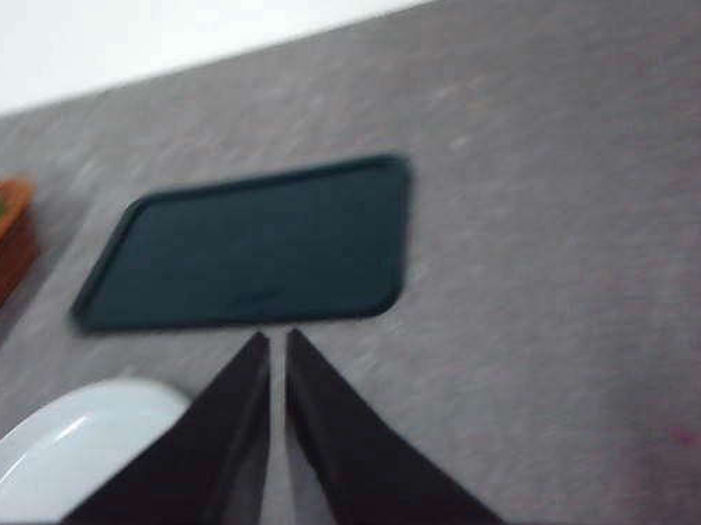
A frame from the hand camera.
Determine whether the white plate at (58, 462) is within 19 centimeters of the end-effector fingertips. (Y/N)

N

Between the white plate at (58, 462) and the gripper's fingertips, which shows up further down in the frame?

The white plate at (58, 462)

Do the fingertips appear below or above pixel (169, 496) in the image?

Above

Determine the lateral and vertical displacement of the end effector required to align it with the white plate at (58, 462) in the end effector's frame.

Left: 5.3 inches; down: 8.9 inches

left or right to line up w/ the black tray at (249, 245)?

Left

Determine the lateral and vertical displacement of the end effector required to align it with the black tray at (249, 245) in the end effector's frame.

Left: 0.8 inches; down: 5.4 inches

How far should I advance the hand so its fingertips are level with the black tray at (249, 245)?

13.4 inches

